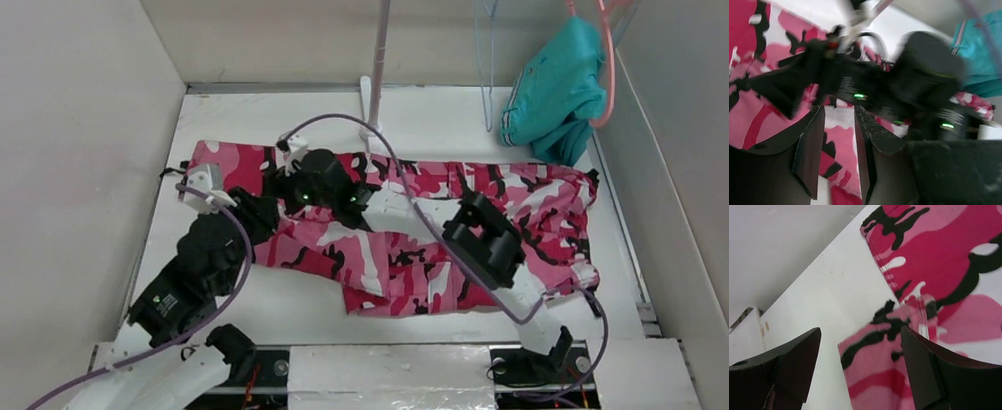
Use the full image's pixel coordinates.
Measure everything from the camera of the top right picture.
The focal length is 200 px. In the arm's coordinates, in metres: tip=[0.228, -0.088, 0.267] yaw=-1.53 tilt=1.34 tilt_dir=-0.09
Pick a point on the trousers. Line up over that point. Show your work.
Trousers: at (729, 29)
Spot straight below the gripper: (776, 148)
Error right in the image ≈ -0.124 m
Error up in the image ≈ 0.223 m
Image right, in the arm's axes = (cos(yaw), sin(yaw)) = (cos(-1.53), sin(-1.53)) = (0.041, -0.999)
Image up, in the arm's axes = (-sin(yaw), cos(yaw)) = (0.999, 0.041)
Move = error right * image right + error up * image up = -0.124 * (0.041, -0.999) + 0.223 * (0.999, 0.041) = (0.218, 0.133) m
Goal = tip + move = (0.228, -0.088) + (0.218, 0.133) = (0.446, 0.045) m
Length of the move = sqrt(0.218^2 + 0.133^2) = 0.255 m
Already lined up (within 0.02 m)? 0.255 >= 0.02, so no
